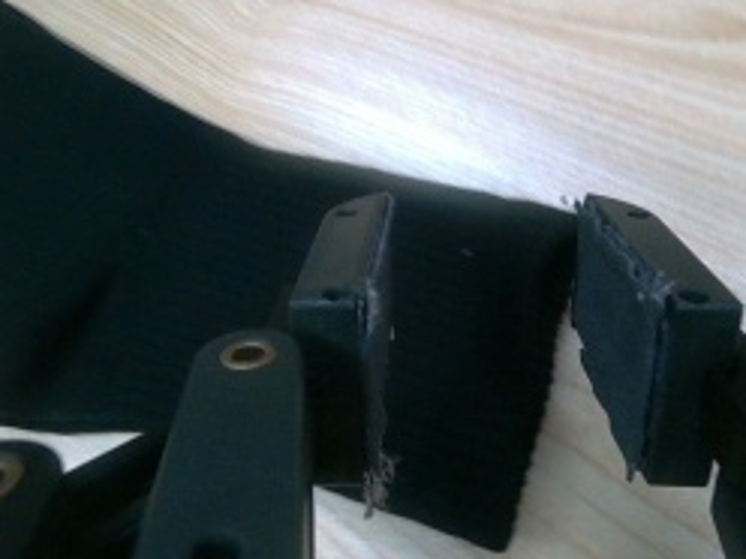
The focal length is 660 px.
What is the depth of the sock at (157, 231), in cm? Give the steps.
True size ≈ 9.0 cm
Edge pixels: (82, 432), (199, 122)
Size in pixels = √((199 − 82)² + (432 − 122)²) = 331 px
Depth = focal length × true size / size in pixels = 660 × 9.0 / 331 = 17.9 cm
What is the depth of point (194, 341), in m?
0.162
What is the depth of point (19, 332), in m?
0.171
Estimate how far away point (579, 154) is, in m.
0.173
